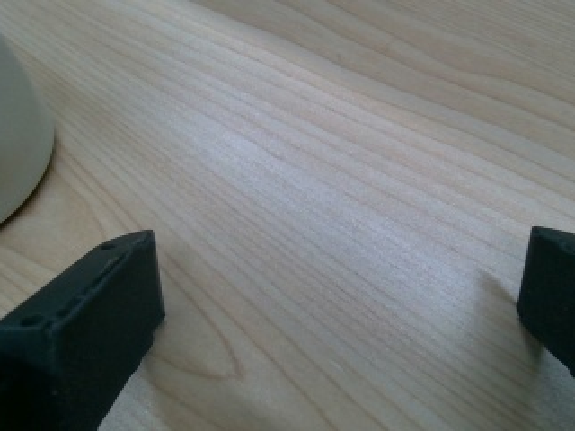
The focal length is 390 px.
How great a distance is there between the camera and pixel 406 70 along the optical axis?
137 mm

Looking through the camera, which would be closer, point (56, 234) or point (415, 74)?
point (56, 234)

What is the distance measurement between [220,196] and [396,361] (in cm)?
6.5

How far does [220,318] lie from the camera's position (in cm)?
9.9

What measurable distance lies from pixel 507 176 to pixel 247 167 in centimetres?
7.9

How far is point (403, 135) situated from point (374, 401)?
0.079 m

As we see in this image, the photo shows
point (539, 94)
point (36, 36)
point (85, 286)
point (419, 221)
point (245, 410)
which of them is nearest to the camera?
point (85, 286)

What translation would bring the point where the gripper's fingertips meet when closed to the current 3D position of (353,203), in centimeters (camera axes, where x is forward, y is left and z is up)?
(0.1, -0.5, 1.0)

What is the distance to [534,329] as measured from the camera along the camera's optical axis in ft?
0.279

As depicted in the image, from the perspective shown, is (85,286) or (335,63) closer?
(85,286)

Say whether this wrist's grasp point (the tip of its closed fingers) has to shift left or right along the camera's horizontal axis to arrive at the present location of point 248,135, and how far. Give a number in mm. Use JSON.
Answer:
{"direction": "left", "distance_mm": 27}

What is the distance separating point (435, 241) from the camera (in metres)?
0.106

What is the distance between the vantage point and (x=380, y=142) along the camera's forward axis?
0.401 ft

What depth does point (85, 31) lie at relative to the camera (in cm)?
15.1

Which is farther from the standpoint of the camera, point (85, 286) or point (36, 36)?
point (36, 36)

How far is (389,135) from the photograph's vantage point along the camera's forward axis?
0.124 meters

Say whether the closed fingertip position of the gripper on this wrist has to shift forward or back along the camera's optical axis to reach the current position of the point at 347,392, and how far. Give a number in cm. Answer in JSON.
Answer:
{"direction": "back", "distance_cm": 2.2}

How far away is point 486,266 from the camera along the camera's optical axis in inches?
4.03

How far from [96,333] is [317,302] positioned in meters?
0.053

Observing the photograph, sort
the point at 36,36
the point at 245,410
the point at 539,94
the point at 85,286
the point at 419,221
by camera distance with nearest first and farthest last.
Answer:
the point at 85,286 < the point at 245,410 < the point at 419,221 < the point at 539,94 < the point at 36,36

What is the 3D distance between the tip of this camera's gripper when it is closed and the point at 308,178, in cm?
2.0

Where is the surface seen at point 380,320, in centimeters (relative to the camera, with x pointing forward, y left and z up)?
(9.7, -2.3, -2.6)

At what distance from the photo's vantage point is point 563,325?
0.071 m

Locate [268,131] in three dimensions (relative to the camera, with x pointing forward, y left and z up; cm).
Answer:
(12.6, 0.6, 2.7)

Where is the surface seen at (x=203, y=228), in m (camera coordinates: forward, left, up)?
(0.110, 0.023, -0.004)

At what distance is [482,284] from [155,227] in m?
0.090

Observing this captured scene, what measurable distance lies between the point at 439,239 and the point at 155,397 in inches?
3.22
